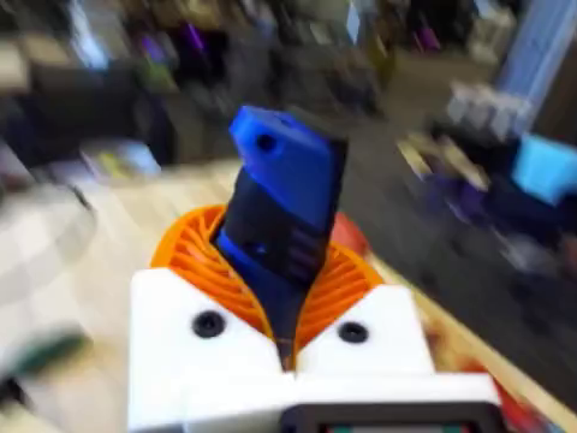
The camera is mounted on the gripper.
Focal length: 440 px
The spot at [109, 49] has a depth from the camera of 211cm.
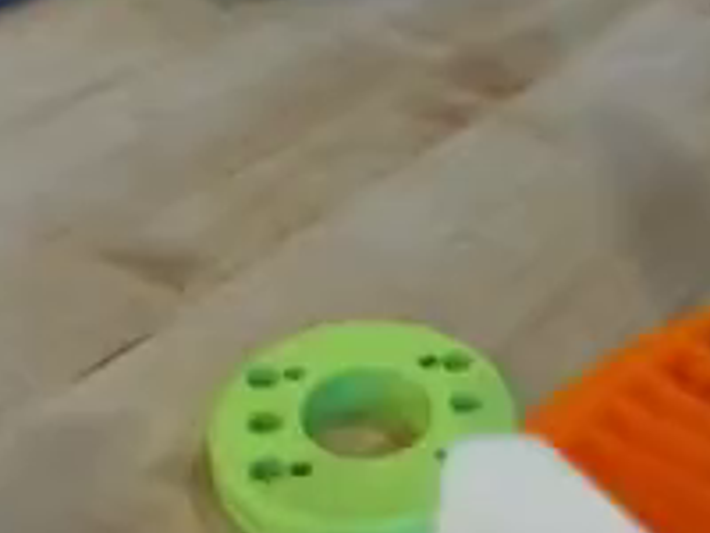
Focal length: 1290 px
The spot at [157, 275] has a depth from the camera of 48cm.
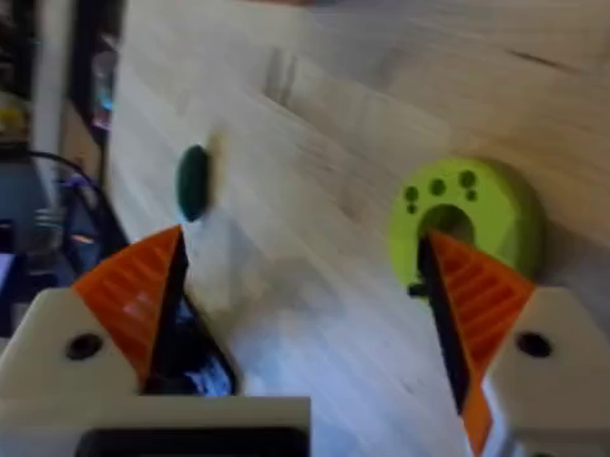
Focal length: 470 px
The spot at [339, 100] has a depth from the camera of 36cm.
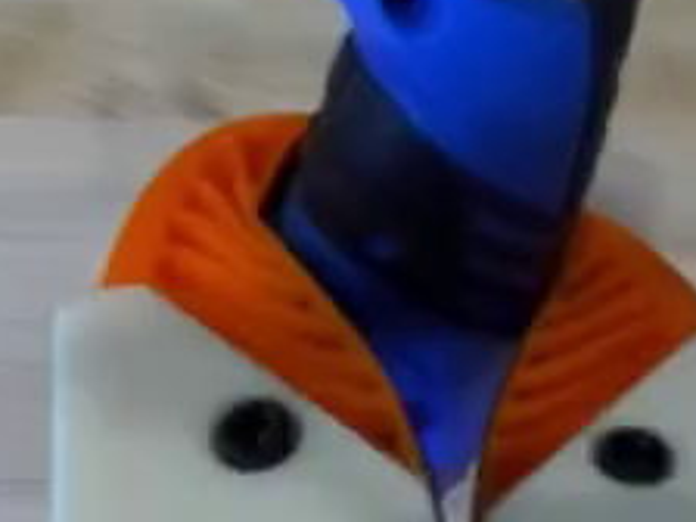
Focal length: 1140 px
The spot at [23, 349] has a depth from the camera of 43cm.
